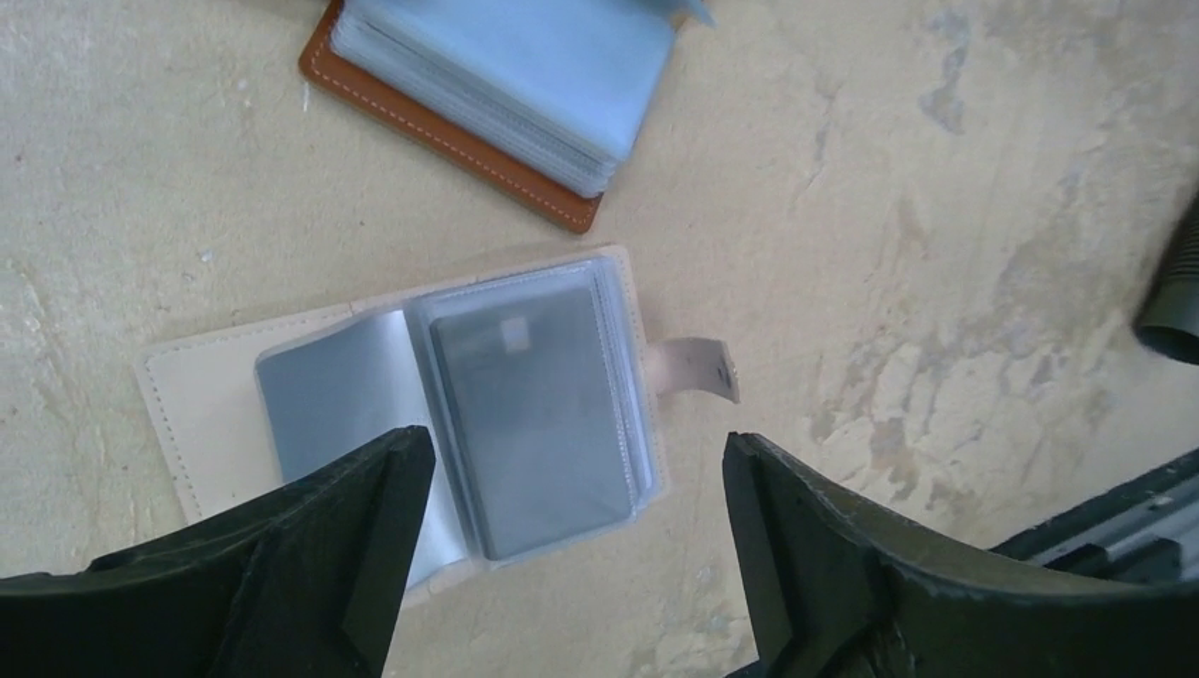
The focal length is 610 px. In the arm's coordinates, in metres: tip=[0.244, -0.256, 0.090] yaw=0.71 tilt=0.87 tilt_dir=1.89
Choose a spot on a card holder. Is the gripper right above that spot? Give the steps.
Card holder: at (327, 69)
Where the gripper would land: (510, 406)
Offset right in the picture ≈ -0.054 m
Offset up in the picture ≈ 0.103 m
Picture right, in the arm's axes = (cos(yaw), sin(yaw)) = (cos(0.71), sin(0.71)) = (0.758, 0.652)
Picture up, in the arm's axes = (-sin(yaw), cos(yaw)) = (-0.652, 0.758)
Move = offset right * picture right + offset up * picture up = -0.054 * (0.758, 0.652) + 0.103 * (-0.652, 0.758) = (-0.108, 0.043) m
New position = tip + move = (0.244, -0.256) + (-0.108, 0.043) = (0.136, -0.213) m
Length of the move = sqrt((-0.108)^2 + 0.043^2) = 0.116 m
Lined up (within 0.02 m)? 0.116 >= 0.02, so no
